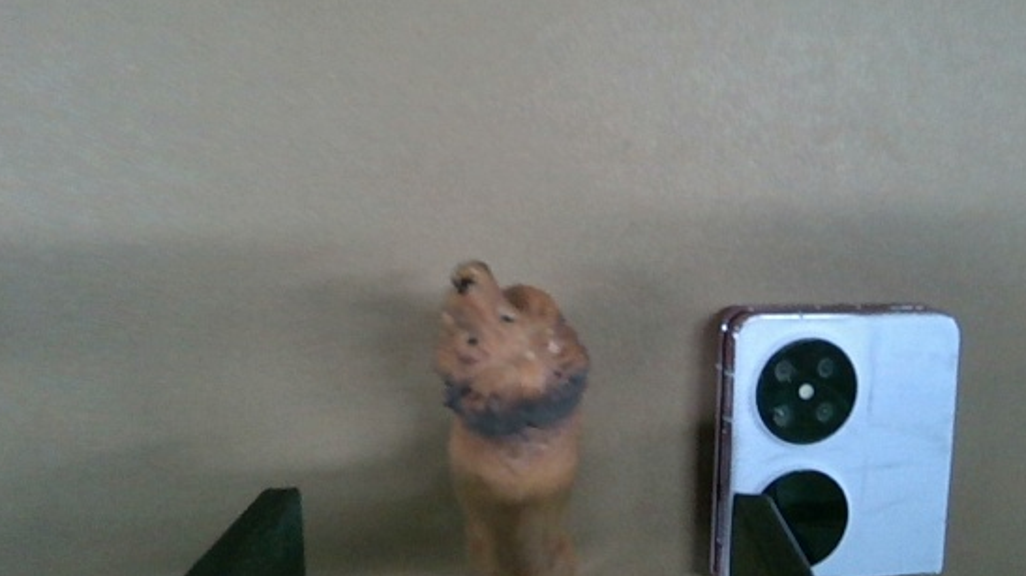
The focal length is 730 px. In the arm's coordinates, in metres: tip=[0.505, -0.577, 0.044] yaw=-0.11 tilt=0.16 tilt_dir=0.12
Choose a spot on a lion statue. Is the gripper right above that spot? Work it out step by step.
Lion statue: pixel (511, 462)
Going straight down, the gripper lands at: (518, 534)
Error right in the image ~ -0.002 m
Error up in the image ~ 0.020 m
Image right, in the arm's axes = (cos(yaw), sin(yaw)) = (cos(-0.11), sin(-0.11)) = (0.994, -0.110)
Image up, in the arm's axes = (-sin(yaw), cos(yaw)) = (0.110, 0.994)
Move = error right * image right + error up * image up = -0.002 * (0.994, -0.110) + 0.020 * (0.110, 0.994) = (0.000, 0.020) m
New position = tip + move = (0.505, -0.577) + (0.000, 0.020) = (0.505, -0.557) m
Distance to move = sqrt(0.000**2 + 0.020**2) = 0.02000 m
Lined up (within 0.02 m)? 0.02000 >= 0.02, so no
